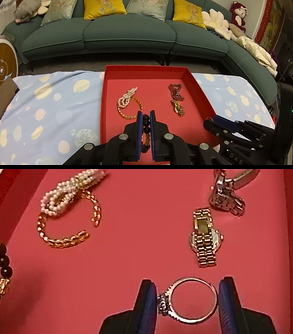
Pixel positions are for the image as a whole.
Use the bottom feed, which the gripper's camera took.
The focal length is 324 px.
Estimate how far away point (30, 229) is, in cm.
26.3
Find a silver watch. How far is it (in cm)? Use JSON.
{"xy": [233, 183], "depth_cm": 25.6}
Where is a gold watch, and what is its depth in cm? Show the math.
Position in the image: (205, 237)
Endpoints: (189, 237), (223, 237)
Size in the image = 223 - 189 = 34 px
Actual size ≈ 2.4 cm
Distance from the camera = focal length * actual size / size in the image = 324 * 2.4 / 34 = 22.9 cm
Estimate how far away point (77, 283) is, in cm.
22.3
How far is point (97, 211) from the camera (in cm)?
26.2
